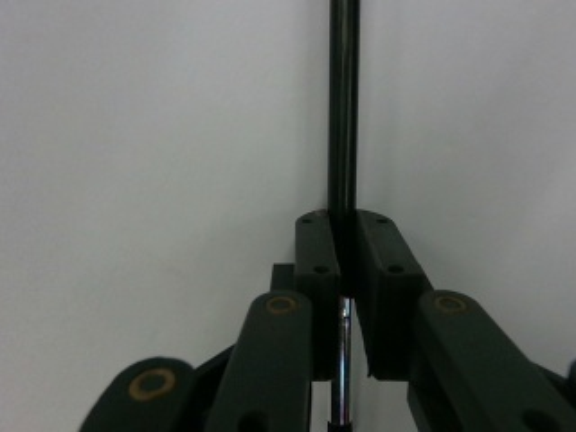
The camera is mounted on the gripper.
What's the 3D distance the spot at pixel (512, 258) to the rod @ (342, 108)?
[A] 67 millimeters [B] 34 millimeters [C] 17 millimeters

A

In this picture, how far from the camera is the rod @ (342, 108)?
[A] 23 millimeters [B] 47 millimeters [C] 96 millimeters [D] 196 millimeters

C

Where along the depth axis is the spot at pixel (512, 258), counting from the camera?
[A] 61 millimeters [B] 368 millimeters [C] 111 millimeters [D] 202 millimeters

C

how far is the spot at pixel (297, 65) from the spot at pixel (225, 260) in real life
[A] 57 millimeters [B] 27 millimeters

A

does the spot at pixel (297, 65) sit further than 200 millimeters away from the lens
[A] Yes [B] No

B

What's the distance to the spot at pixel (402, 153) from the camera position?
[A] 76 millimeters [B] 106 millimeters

B

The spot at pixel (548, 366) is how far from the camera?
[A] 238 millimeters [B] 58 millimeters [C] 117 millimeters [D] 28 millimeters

C

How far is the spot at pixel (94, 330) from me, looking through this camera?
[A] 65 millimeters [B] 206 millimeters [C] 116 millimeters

C

